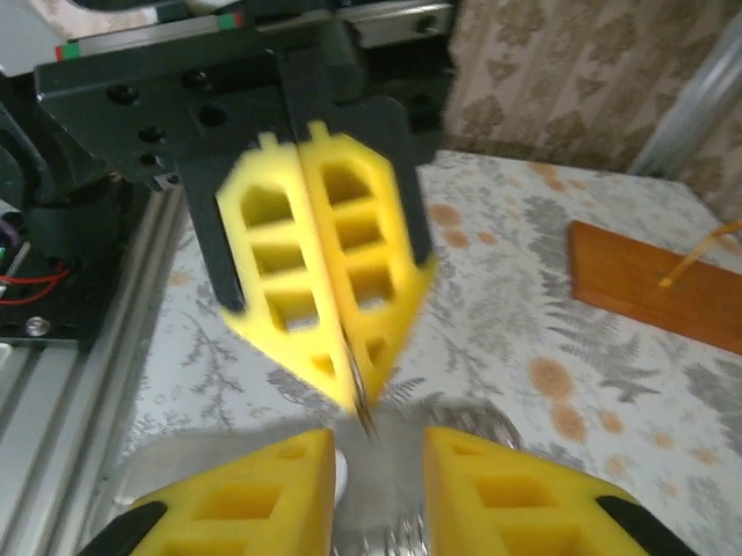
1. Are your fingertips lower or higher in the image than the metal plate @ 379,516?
higher
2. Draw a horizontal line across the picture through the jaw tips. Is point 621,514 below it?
yes
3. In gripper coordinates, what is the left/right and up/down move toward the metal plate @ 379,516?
right 0.3 cm, down 18.3 cm
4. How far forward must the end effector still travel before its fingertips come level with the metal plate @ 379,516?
12.3 cm
